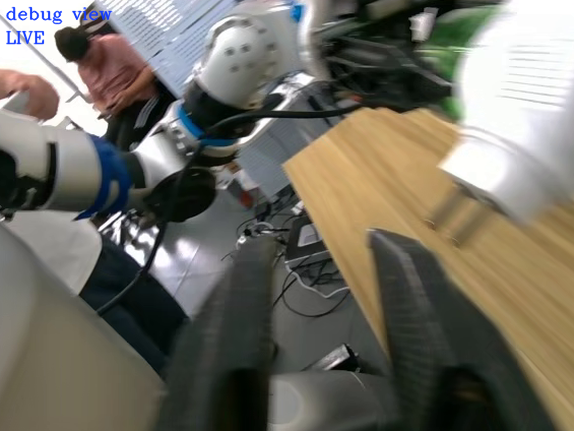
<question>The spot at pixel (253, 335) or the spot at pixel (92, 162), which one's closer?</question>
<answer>The spot at pixel (253, 335), it seems.</answer>
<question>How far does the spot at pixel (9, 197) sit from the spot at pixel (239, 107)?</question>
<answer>My estimate is 18.3 centimetres.</answer>
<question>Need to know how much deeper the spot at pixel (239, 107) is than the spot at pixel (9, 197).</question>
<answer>Just about 5.3 centimetres.</answer>
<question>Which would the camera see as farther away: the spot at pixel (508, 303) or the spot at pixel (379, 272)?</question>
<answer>That's the spot at pixel (508, 303).</answer>
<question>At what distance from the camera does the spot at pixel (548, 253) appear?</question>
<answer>38.7 centimetres or so.</answer>
